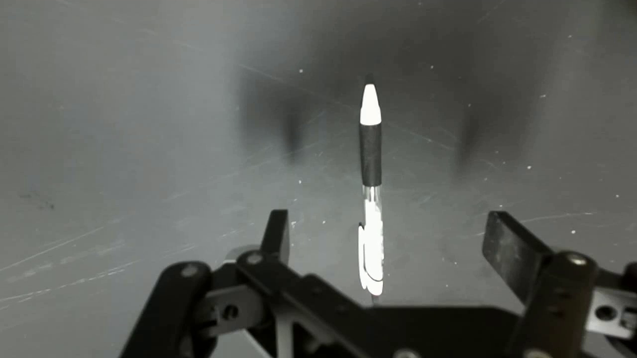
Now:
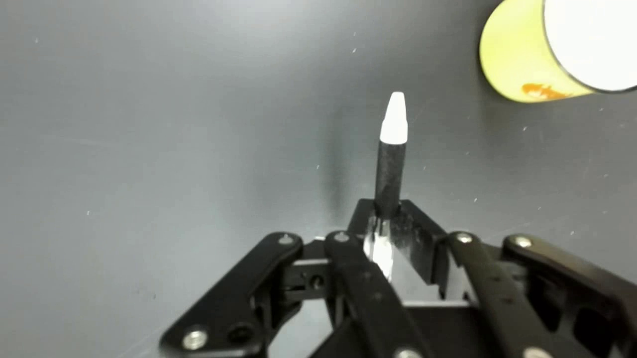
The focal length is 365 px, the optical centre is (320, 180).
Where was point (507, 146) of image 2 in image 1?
[612, 98]
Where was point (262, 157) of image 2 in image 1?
[213, 37]
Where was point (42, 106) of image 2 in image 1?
out of view
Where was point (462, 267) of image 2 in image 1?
on the gripper
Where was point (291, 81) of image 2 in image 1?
out of view
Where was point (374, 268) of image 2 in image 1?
on the gripper
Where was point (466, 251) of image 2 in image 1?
on the gripper
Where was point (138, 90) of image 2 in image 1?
out of view
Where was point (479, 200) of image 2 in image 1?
[534, 169]
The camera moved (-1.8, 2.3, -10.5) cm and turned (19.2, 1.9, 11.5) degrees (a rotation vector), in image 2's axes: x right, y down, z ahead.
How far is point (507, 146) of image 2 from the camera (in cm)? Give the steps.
Same point in image 1: (612, 98)
Lens distortion: small
Corrected for the turn = (612, 98) rotated by (-19.2, -1.9, -11.5) degrees = (572, 170)
Shift in x = 572 - 507 = 65 px
Pixels from centre = 572 - 320 = 252 px
Depth = (focal length * move right - pixels from centre * move ahead) / shift = (365 * (-1.8) - 252 * (-10.5)) / 65 = (-657 - (-2646)) / 65 = 1989 / 65 = 30.6 cm
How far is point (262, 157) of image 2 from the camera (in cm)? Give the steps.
Same point in image 1: (213, 37)
Lens distortion: small
Corrected for the turn = (213, 37) rotated by (-19.2, -1.9, -11.5) degrees = (193, 188)
Shift in x = 193 - 262 = -69 px
Pixels from centre = 193 - 320 = -127 px
Depth = (focal length * move right - pixels from centre * move ahead) / shift = (365 * (-1.8) - (-127) * (-10.5)) / (-69) = (-657 - 1333.5) / (-69) = -1990.5 / (-69) = 28.8 cm
